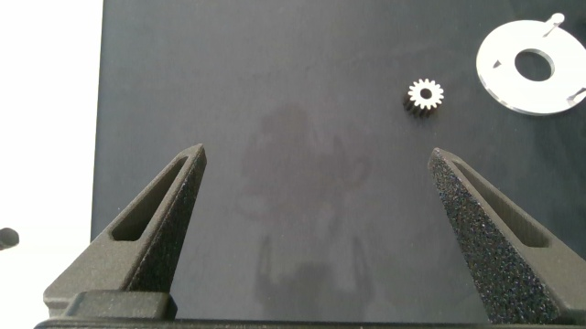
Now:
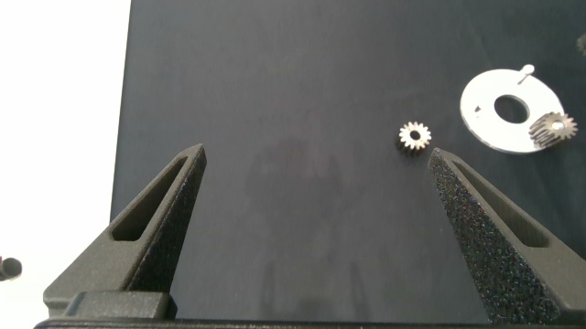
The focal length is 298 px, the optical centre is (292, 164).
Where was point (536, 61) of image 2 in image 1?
[566, 10]
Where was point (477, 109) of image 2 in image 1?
[496, 64]
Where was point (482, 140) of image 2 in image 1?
[499, 99]
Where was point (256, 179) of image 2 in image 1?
[251, 143]
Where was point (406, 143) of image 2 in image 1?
[415, 103]
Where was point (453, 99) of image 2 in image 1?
[469, 53]
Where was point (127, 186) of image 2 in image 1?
[110, 150]
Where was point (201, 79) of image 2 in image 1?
[189, 32]
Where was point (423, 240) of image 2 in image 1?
[431, 208]
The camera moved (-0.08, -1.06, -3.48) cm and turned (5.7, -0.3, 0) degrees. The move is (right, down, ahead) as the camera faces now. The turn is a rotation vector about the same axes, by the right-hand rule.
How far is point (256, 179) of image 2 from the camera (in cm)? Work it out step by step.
Match in image 1: (251, 143)
Lens distortion: small
With the camera's turn undone = (251, 143) rotated by (-5.7, 0.3, 0) degrees = (253, 173)
Shift in y = 173 - 179 = -6 px, too small to triangulate
Estimated depth ≈ 42.2 cm
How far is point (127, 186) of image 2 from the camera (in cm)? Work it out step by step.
Match in image 1: (110, 150)
Lens distortion: small
With the camera's turn undone = (110, 150) rotated by (-5.7, 0.3, 0) degrees = (112, 180)
Shift in x = 112 - 127 = -15 px
Pixels from centre = 112 - 292 = -180 px
Depth = (focal length × move right - pixels from centre × move ahead) / shift = (298 × (-0.08) - (-180) × (-3.48)) / (-15) = (-23.84 - 626.4) / (-15) = -650.24 / (-15) = 43.3 cm
